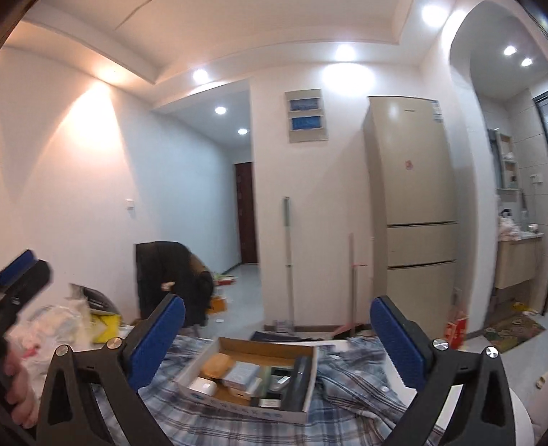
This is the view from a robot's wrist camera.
Q: What depth does the camera see the point at (372, 214) at, in meters? Just the number.
A: 1.60
Q: Find the distance between the point at (181, 273) and the camera. Give it in meters. Just the number.
A: 1.50
Q: Length of the straight line joining the point at (225, 372) and the point at (372, 214), in meters? Just the number.
A: 1.56
Q: How much distance separates the camera from the point at (237, 236), in meters? Just the number.
A: 4.77
Q: From where the camera stands, is the point at (295, 116) or the point at (210, 115) closer?
A: point at (295, 116)
Q: Where along the depth axis is the point at (225, 372), counting from the camera, in meters? Just the number.
A: 0.34
Q: Depth to the point at (385, 91), please. Give it in meters. Just the number.
A: 1.56
